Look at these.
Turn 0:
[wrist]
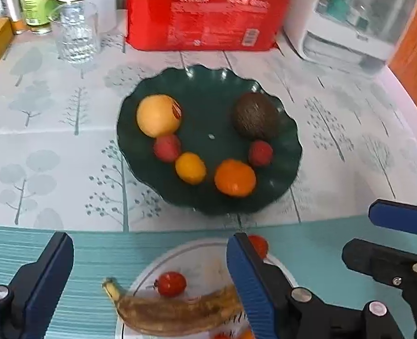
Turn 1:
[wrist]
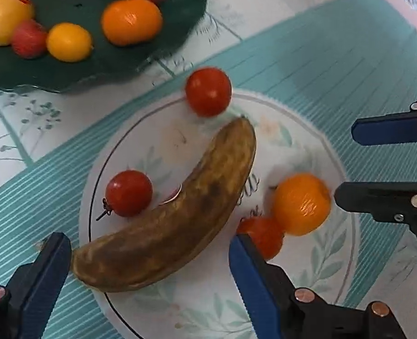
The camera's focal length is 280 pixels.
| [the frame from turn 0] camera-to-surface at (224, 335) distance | 238 mm |
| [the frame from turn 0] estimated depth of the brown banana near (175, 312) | 226 mm |
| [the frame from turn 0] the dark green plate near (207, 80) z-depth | 414 mm |
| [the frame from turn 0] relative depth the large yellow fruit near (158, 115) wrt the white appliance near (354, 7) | -121 mm |
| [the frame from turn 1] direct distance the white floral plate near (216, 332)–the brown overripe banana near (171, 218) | 82 mm |
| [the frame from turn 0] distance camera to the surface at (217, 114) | 393 mm |
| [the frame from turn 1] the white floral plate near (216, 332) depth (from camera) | 155 mm |
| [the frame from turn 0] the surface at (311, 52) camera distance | 532 mm |
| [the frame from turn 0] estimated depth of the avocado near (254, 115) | 344 mm |
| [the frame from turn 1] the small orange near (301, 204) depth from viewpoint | 160 mm |
